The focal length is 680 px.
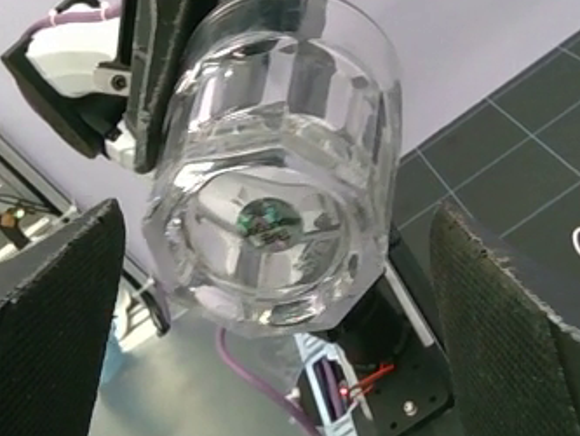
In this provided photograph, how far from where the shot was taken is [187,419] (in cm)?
76.6

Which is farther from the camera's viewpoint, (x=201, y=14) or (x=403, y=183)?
(x=403, y=183)

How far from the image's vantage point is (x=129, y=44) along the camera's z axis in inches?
9.45

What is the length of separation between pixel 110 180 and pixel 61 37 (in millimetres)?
376

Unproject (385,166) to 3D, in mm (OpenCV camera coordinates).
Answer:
(21, -11, 146)

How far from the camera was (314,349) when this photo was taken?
720 millimetres

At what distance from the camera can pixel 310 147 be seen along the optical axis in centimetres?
13.2

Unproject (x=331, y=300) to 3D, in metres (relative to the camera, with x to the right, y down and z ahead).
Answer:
(0.009, 0.017, 0.144)

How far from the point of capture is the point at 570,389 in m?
0.083

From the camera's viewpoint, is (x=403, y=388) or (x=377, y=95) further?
(x=403, y=388)

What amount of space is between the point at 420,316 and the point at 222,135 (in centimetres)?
56.3

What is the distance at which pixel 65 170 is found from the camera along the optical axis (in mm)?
830

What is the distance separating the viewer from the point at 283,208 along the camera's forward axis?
13.2 centimetres

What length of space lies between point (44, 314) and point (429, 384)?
53.0cm

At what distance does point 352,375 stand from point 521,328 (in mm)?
583

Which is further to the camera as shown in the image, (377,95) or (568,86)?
(568,86)

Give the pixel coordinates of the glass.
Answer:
(277, 166)

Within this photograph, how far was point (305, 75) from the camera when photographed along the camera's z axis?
0.148 meters
